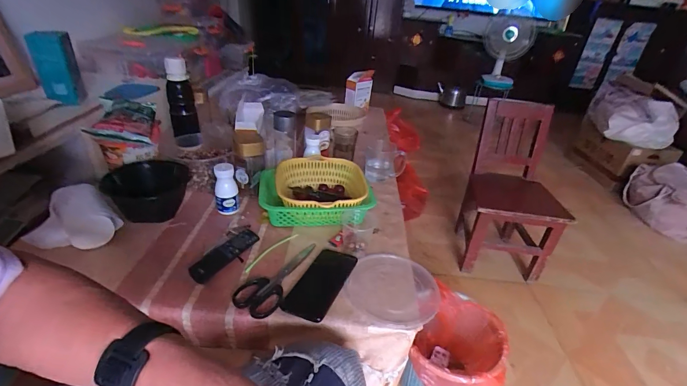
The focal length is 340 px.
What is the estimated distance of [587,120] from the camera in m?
1.937

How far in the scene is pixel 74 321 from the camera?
0.274m

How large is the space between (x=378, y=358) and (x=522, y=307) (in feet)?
2.556

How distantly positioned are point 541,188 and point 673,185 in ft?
2.781

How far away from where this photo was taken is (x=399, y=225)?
77.5 centimetres

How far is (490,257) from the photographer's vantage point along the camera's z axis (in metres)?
1.247

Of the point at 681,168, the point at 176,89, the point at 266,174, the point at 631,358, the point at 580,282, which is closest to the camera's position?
the point at 266,174

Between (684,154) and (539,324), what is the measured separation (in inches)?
57.42

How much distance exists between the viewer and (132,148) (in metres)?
0.764

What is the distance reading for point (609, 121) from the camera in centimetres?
184.6

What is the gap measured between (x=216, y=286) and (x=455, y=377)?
51.4 cm

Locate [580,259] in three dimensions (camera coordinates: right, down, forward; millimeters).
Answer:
(933, 261, 1346)

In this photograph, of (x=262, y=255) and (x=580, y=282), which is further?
(x=580, y=282)

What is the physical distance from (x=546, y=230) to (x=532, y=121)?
0.406 meters

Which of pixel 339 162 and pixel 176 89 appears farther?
pixel 176 89

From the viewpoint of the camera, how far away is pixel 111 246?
638mm

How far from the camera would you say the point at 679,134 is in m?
1.806

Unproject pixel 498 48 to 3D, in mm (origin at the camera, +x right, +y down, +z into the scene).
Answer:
(1104, -1035, 2442)

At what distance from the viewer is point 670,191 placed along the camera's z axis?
155.8cm

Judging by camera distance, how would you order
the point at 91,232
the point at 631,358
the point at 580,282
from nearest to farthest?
the point at 91,232 → the point at 631,358 → the point at 580,282

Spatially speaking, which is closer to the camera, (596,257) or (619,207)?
(596,257)

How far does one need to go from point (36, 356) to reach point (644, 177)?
7.326ft

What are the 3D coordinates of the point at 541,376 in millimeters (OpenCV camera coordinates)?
(548, 509, 945)
